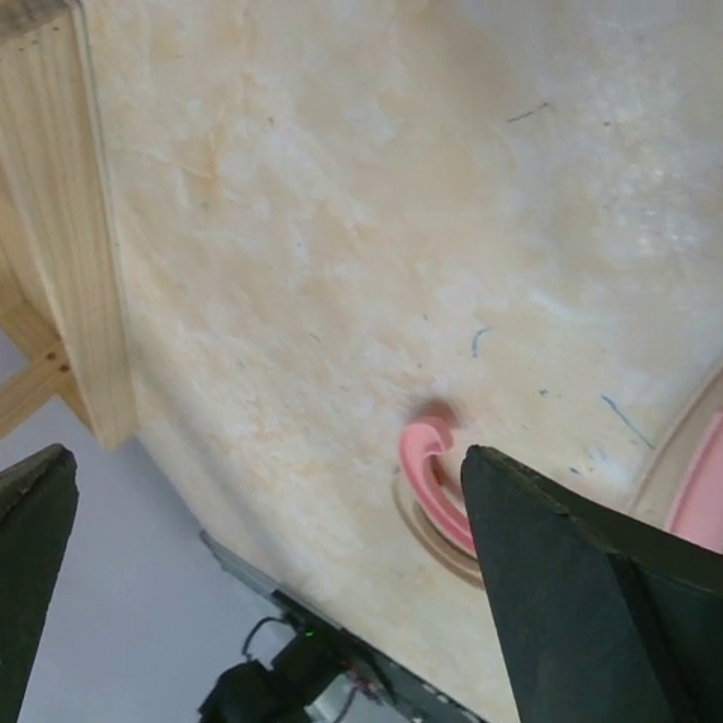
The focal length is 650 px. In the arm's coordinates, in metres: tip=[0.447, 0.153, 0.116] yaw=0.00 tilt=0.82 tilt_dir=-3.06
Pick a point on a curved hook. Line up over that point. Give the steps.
Curved hook: pixel (425, 440)
Going straight down, the gripper lands at: (519, 256)
Gap right in the image ≈ -0.008 m
Gap up in the image ≈ -0.114 m
Image right, in the arm's axes = (cos(yaw), sin(yaw)) = (cos(0.00), sin(0.00)) = (1.000, 0.000)
Image up, in the arm's axes = (-sin(yaw), cos(yaw)) = (0.000, 1.000)
Move = gap right × image right + gap up × image up = -0.008 × (1.000, 0.000) + (-0.114) × (0.000, 1.000) = (-0.008, -0.114) m
Goal = tip + move = (0.447, 0.153) + (-0.008, -0.114) = (0.439, 0.039) m
Distance to move = √((-0.008)² + (-0.114)²) = 0.114 m
Lined up to begin with (within 0.02 m)? 0.114 ≥ 0.02, so no
